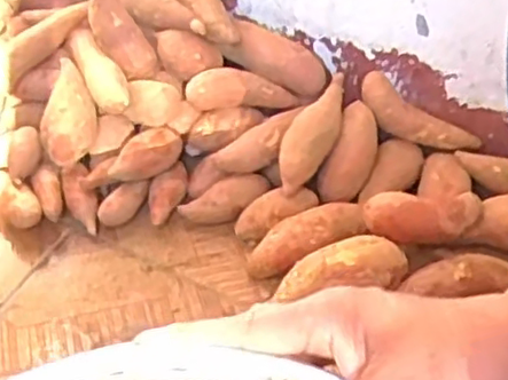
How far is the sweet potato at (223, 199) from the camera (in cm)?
82.9
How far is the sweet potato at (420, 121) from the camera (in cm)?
85.4
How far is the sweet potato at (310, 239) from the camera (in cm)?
78.2
